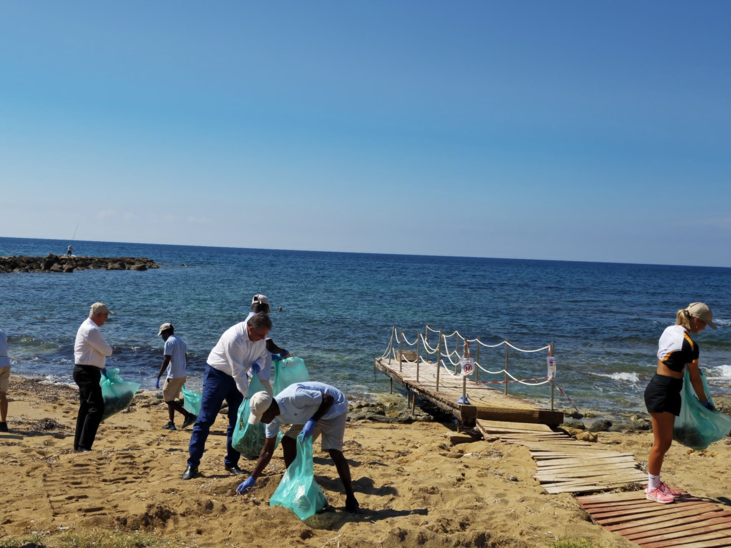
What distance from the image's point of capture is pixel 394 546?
6153 millimetres

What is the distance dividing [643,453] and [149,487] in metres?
7.70

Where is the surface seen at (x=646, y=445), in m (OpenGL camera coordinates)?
(4.59, -2.88, -12.41)

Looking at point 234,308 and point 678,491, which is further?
point 234,308

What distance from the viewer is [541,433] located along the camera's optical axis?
12.1m

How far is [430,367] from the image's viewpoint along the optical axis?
1898 centimetres

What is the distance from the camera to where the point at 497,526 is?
6.82 m

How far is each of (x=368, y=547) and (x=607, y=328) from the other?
3370 cm

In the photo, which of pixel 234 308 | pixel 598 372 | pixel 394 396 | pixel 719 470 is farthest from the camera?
pixel 234 308

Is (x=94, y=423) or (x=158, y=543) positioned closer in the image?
(x=158, y=543)

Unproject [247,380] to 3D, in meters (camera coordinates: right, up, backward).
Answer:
(-1.32, -1.19, -7.76)

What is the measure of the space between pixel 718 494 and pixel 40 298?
1411 inches

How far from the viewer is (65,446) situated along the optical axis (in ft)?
30.5

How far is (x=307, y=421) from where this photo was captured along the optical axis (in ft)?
21.9

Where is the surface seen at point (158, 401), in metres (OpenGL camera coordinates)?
(-4.47, -2.76, -14.85)

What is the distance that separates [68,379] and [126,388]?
357 inches

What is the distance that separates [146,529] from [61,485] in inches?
61.2

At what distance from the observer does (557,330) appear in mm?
35529

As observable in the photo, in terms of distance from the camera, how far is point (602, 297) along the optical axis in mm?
63832

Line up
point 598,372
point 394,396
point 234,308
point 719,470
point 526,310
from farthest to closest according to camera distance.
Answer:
point 526,310
point 234,308
point 598,372
point 394,396
point 719,470

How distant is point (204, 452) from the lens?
9.22 metres

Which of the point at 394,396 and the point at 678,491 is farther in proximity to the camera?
the point at 394,396

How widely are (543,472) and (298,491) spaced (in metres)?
3.71
